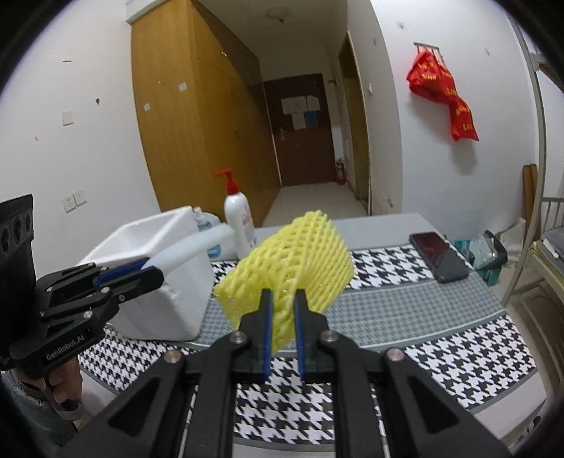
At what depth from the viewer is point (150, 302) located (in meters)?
0.25

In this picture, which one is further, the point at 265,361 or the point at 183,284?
the point at 183,284

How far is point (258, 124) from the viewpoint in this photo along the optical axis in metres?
2.71

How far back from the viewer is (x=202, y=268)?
0.37m

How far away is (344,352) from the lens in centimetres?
6.9

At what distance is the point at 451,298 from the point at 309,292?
291 mm

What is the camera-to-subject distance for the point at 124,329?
277 millimetres

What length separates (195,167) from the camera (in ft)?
4.65

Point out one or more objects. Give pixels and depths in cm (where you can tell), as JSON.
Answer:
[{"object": "black phone", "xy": [439, 257], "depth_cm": 33.4}, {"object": "small blue bottle", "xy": [208, 229]}, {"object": "yellow foam net sleeve", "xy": [300, 254]}, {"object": "open white foam box", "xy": [148, 243]}, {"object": "houndstooth cloth", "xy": [441, 345], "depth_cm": 19.9}, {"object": "white pump bottle", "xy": [238, 218], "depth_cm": 42.9}]

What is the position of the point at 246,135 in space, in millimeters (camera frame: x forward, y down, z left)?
(2193, -1165, 406)

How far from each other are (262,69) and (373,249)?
3.99 m

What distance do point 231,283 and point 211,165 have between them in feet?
4.88

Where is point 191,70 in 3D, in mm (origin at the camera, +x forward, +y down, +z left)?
(1056, -1177, 635)

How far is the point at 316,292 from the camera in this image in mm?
134

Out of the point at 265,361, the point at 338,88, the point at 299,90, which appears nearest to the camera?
the point at 265,361

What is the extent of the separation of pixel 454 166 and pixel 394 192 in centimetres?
50.6

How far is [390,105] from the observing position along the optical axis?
106.1cm

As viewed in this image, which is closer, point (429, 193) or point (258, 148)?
point (429, 193)
